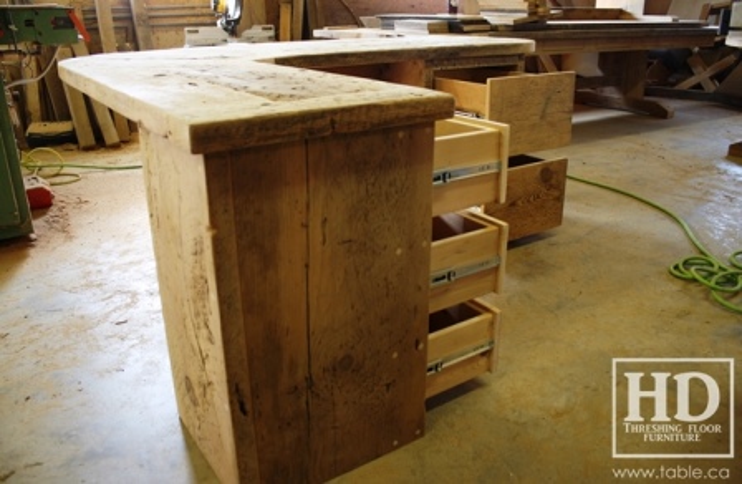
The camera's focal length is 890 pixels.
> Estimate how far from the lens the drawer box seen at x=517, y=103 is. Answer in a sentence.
The camera sees the drawer box seen at x=517, y=103 at a depth of 104.1in.
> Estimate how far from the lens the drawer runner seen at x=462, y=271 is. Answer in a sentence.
The camera sees the drawer runner seen at x=462, y=271 at a depth of 79.4in.
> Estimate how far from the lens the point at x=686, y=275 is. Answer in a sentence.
The camera sees the point at x=686, y=275 at a depth of 104.7in.
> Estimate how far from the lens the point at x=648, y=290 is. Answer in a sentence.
The camera sees the point at x=648, y=290 at a depth of 102.5in.
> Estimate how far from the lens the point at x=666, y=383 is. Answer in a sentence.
The camera sees the point at x=666, y=383 at a depth of 85.7in.
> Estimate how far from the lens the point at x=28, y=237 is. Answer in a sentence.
The camera sees the point at x=28, y=237 at a depth of 121.7in.
